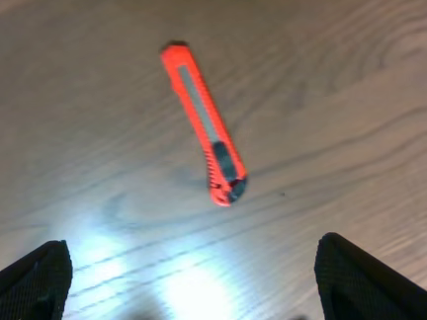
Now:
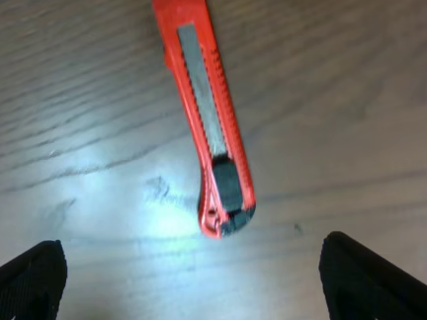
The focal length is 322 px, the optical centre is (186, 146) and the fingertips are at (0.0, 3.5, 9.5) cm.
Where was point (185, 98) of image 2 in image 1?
[187, 106]
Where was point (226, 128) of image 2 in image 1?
[216, 123]
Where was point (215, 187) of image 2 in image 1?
[217, 166]
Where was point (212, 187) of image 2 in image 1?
[214, 166]
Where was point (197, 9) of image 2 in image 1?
[185, 56]
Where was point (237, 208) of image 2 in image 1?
[235, 179]
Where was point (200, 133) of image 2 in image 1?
[200, 128]
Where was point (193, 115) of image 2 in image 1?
[194, 116]
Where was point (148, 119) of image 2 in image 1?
[167, 126]
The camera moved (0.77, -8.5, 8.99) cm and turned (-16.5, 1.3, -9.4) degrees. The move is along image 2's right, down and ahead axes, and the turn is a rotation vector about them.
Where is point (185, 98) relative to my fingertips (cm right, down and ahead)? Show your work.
Match in image 1: (187, 106)
Lens distortion: small
With the camera's turn undone = (187, 106) rotated by (16.5, -1.3, 9.4) degrees = (195, 6)
Parallax in y = 6 - 98 = -92 px
Pixels from centre = 6 - 146 = -140 px
Depth = (focal length * move down - pixels from centre * move ahead) / parallax = (322 * (-8.5) - (-140) * 8.99) / (-92) = (-2737 - (-1258.6)) / (-92) = -1478.4 / (-92) = 16.1 cm
Right of the camera = (x - centre x) * depth / focal length = (185 - 186) * 16.1 / 322 = -0.1 cm
Down from the camera = (y - centre y) * depth / focal length = (98 - 146) * 16.1 / 322 = -2.4 cm
From the fingertips = (right, down, depth) - fingertips = (-0.1, -2.4, 16.1) - (0.0, 3.5, 9.5) = (-0.1, -5.9, 6.6) cm
If I closed now, would that point be between the fingertips? no
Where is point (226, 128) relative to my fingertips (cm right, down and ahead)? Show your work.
Match in image 1: (216, 123)
Lens distortion: small
With the camera's turn undone = (216, 123) rotated by (16.5, -1.3, 9.4) degrees = (222, 31)
Parallax in y = 31 - 128 = -97 px
Pixels from centre = 31 - 146 = -115 px
Depth = (focal length * move down - pixels from centre * move ahead) / parallax = (322 * (-8.5) - (-115) * 8.99) / (-97) = (-2737 - (-1033.85)) / (-97) = -1703.15 / (-97) = 17.6 cm
Right of the camera = (x - centre x) * depth / focal length = (226 - 186) * 17.6 / 322 = 2.2 cm
Down from the camera = (y - centre y) * depth / focal length = (128 - 146) * 17.6 / 322 = -1.0 cm
From the fingertips = (right, down, depth) - fingertips = (2.2, -1.0, 17.6) - (0.0, 3.5, 9.5) = (2.2, -4.5, 8.1) cm
If I closed now, would that point be between the fingertips? no
